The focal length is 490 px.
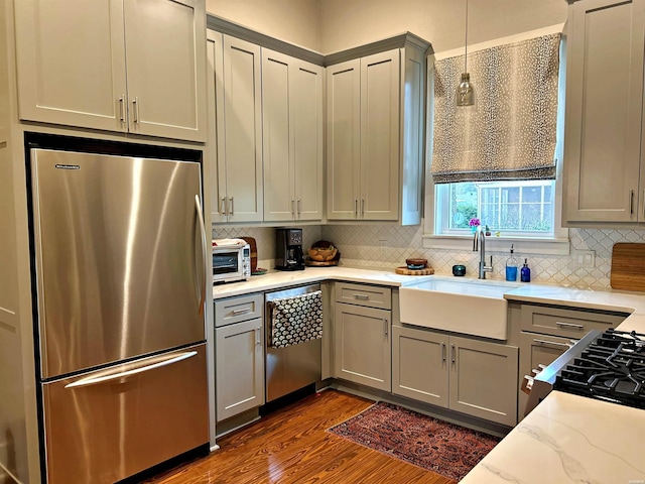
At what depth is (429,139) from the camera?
376 cm

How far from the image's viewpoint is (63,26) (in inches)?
84.8

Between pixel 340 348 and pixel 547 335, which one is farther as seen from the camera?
pixel 340 348

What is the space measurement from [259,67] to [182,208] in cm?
140

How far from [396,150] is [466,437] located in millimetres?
2007

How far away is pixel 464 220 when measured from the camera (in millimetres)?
3736

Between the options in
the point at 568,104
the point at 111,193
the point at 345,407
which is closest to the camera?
the point at 111,193

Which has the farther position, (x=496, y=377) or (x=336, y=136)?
(x=336, y=136)

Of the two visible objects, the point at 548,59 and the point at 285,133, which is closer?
the point at 548,59

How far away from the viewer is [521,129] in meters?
3.27

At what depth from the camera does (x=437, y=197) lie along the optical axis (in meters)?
3.79

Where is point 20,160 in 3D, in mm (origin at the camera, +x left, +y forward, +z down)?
(1268, 2049, -341)

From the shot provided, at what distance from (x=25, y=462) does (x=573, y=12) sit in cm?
359

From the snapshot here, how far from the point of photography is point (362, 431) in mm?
3094

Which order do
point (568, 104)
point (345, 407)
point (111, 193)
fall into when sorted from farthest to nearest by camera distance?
point (345, 407) → point (568, 104) → point (111, 193)

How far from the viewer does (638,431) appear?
110cm

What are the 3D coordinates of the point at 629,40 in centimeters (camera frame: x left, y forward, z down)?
(-163, 258, -106)

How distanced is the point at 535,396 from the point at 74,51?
2.30 m

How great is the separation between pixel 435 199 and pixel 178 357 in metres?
2.24

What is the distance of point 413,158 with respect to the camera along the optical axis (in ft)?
12.2

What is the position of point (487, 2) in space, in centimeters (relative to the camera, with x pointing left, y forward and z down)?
(-117, 346, -170)

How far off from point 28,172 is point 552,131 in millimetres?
2966

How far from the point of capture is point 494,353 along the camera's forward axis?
289cm
